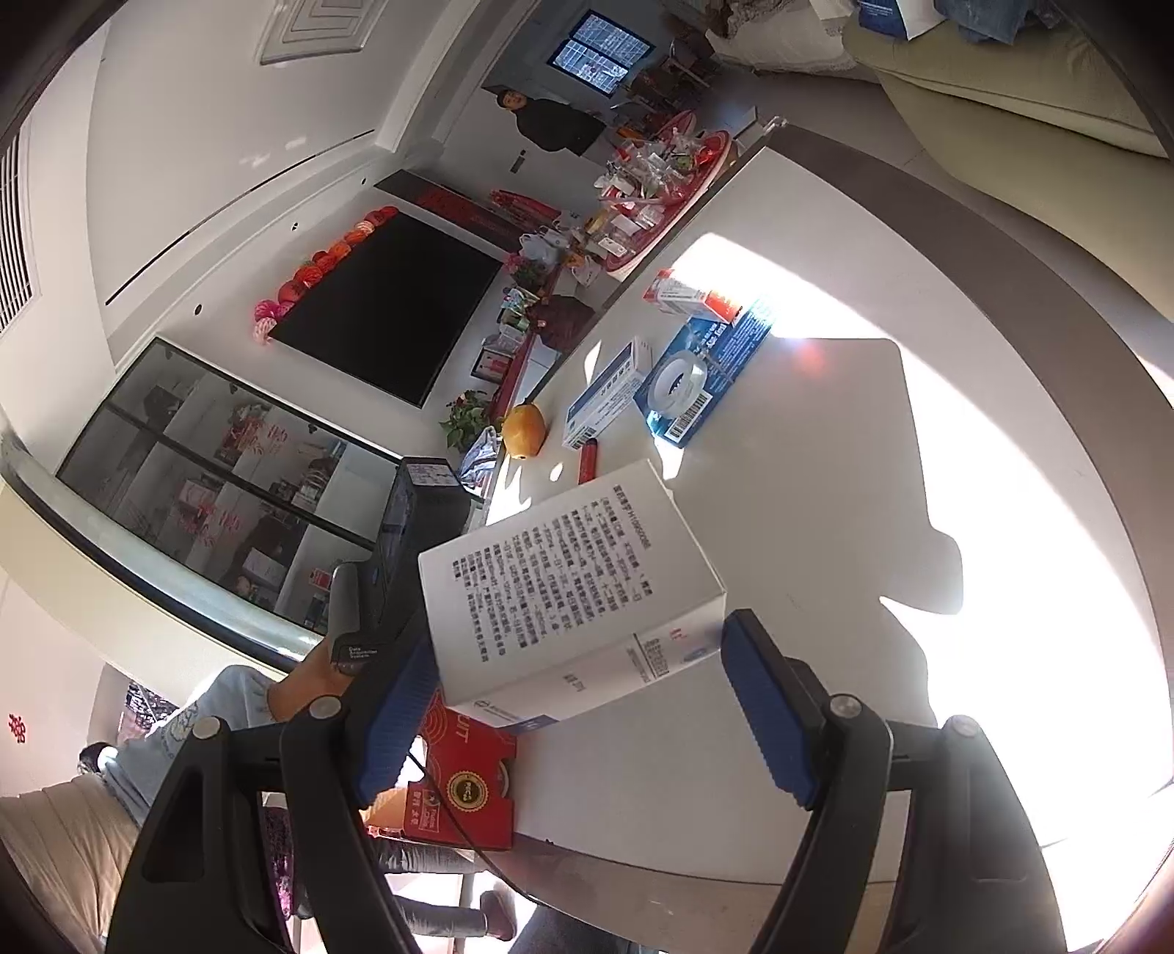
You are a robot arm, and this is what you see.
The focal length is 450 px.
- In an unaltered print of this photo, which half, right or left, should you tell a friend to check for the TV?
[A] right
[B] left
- [B]
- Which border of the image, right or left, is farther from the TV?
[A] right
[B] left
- [A]
